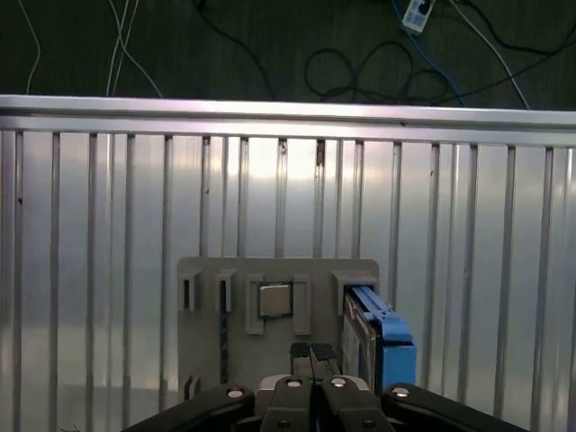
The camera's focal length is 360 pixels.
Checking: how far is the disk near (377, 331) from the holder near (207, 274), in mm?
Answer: Close to 199 mm.
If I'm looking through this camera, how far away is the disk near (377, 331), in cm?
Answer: 22.6 cm from the camera.
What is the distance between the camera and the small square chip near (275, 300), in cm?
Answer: Approximately 35.8 cm.
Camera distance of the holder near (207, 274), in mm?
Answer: 367 mm from the camera.
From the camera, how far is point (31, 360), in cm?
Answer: 37.8 cm from the camera.
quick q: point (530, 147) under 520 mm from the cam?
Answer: Yep.
